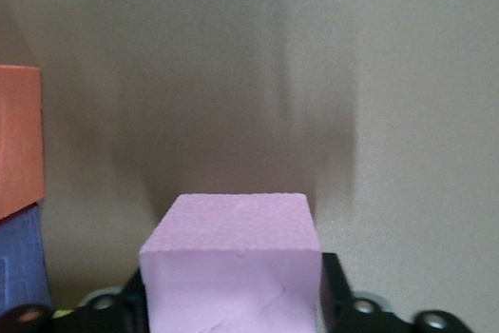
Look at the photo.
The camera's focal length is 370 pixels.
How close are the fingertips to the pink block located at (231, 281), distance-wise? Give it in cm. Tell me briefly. Approximately 5 centimetres.
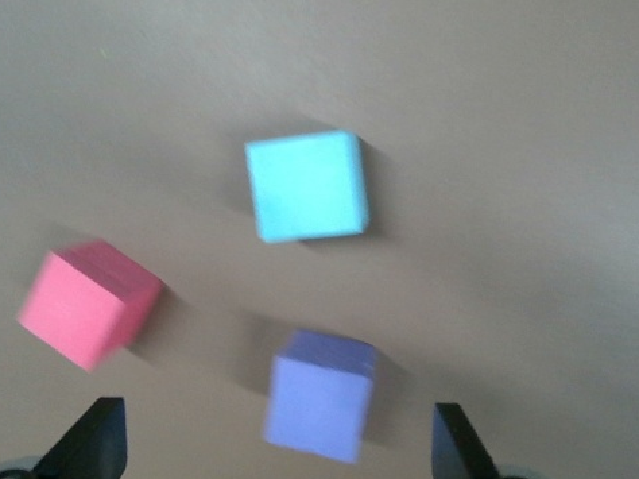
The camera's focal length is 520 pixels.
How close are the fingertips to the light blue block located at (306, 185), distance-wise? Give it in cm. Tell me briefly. Approximately 17 centimetres.
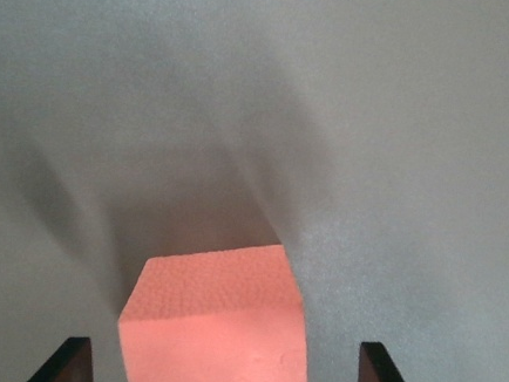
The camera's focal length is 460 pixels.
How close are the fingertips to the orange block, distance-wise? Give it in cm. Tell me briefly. Approximately 2 centimetres.
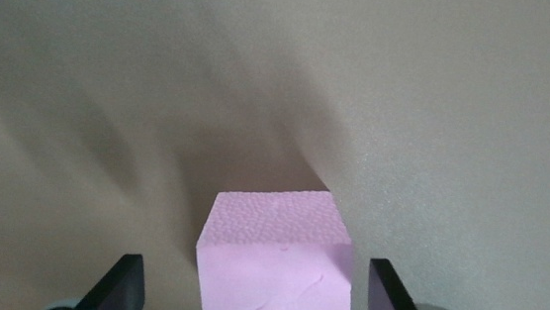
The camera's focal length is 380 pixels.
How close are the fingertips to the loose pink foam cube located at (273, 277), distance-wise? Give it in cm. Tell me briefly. Approximately 2 centimetres.
